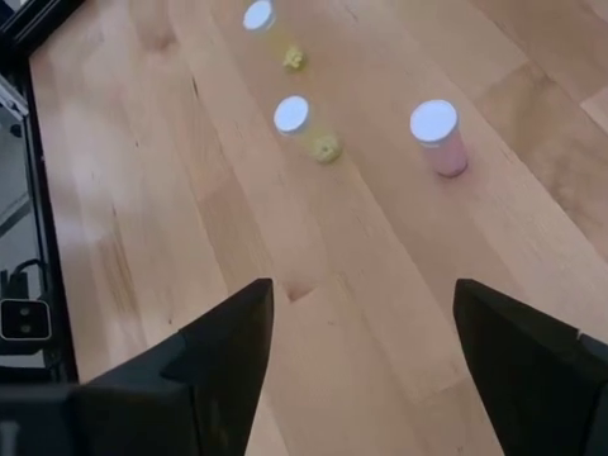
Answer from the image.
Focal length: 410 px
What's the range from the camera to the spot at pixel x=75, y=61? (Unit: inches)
Approx. 22.0in.
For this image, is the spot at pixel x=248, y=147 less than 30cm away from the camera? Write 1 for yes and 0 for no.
0
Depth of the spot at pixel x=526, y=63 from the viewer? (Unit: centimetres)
Approx. 27.0cm.
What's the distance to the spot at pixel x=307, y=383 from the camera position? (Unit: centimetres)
Approx. 28.6cm.
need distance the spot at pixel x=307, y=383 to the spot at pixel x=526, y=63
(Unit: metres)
Approx. 0.267m.
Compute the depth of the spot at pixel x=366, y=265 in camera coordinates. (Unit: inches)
Approx. 11.3in.
